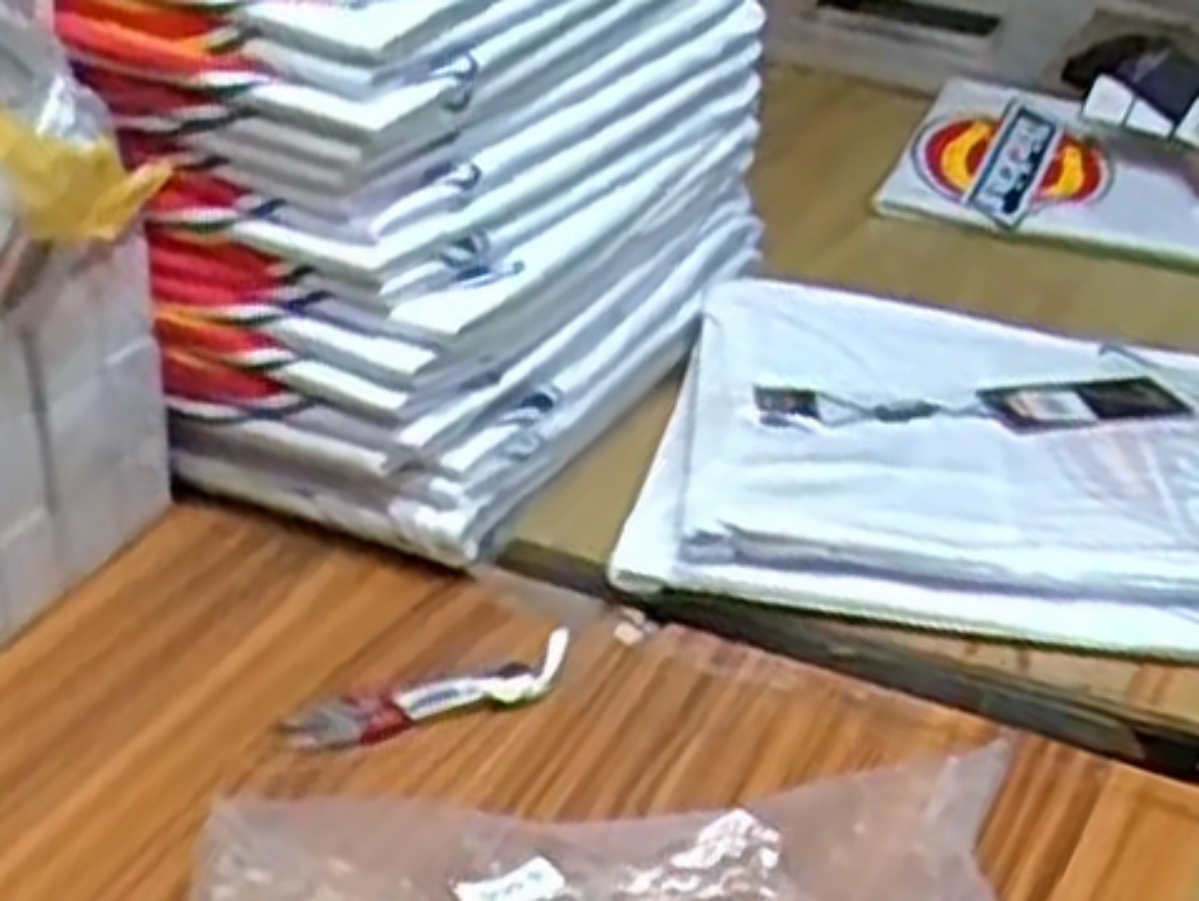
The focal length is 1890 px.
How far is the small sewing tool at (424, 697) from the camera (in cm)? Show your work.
Edge pixels: (283, 742), (567, 655)
Real size across the line of sight ≈ 12.1 cm
Apparent size = √((567 - 283)² + (742 - 655)²) = 297 px
Depth = focal length × real size / apparent size = 1890 × 12.1 / 297 = 77.0 cm
